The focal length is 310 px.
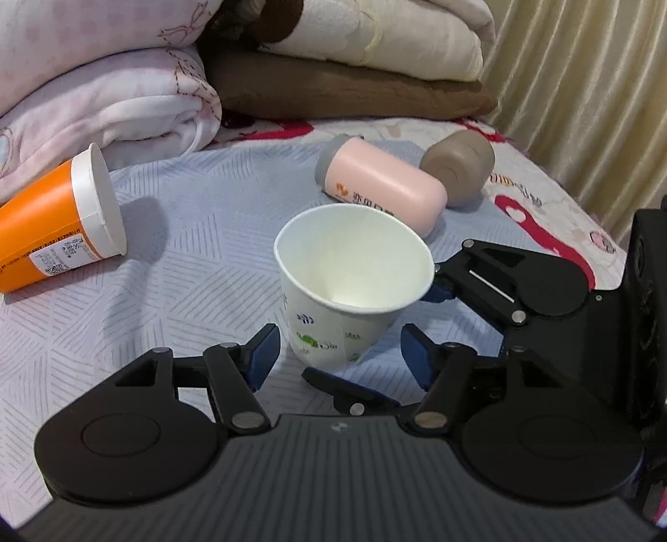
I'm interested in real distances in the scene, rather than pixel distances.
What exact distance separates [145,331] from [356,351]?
0.128 meters

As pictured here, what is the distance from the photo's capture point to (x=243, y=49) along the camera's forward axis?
14.59 inches

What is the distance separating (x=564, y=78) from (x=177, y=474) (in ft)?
3.890

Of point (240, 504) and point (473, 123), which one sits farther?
point (473, 123)

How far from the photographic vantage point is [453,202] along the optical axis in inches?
12.36

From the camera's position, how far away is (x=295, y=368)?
17.2 cm

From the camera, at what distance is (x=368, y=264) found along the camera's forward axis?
156mm

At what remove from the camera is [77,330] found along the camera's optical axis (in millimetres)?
143

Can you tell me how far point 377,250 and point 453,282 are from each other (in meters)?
0.046

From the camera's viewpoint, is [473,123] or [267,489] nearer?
[267,489]

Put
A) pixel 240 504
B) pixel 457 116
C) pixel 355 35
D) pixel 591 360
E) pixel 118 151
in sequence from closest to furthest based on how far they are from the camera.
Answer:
pixel 240 504
pixel 591 360
pixel 118 151
pixel 355 35
pixel 457 116

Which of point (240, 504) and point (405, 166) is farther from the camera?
point (405, 166)

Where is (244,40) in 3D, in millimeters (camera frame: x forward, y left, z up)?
(362, 137, 321)

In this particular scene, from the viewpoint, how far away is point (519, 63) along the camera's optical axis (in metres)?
0.826

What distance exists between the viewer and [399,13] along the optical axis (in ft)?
1.254

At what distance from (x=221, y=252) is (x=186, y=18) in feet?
0.811

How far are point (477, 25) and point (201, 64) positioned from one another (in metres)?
0.571

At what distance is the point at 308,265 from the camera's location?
0.146m

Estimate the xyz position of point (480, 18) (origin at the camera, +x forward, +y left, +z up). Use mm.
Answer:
(460, -305, 511)

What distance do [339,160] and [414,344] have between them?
18.3 cm

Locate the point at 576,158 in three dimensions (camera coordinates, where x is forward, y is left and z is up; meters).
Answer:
(0.702, -0.730, 0.303)

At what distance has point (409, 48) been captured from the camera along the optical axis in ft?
1.410

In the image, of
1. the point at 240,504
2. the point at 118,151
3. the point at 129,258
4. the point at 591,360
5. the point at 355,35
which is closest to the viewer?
the point at 240,504
